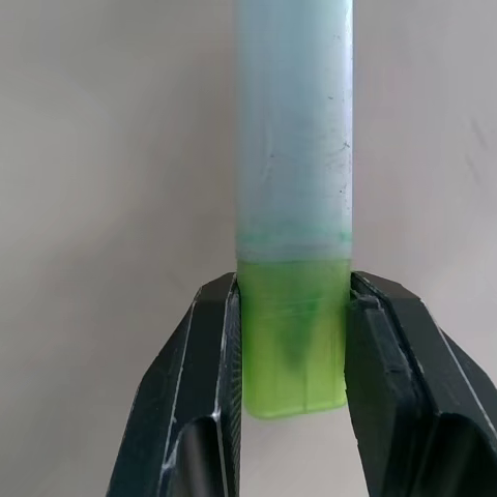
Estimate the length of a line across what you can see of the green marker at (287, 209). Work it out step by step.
Physical span: about 2.4 cm
Endpoints: (237, 209), (352, 209)
Apparent span = 352 - 237 = 115 px
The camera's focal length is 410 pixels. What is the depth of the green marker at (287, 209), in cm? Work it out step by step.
Depth = focal length * physical span / apparent span = 410 * 2.4 / 115 = 8.6 cm
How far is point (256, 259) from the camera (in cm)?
8.4
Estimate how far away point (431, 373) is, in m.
0.061
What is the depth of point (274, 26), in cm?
8.0
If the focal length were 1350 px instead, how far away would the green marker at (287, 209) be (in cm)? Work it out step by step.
Depth = focal length * physical span / apparent span = 1350 * 2.4 / 115 = 28.2 cm
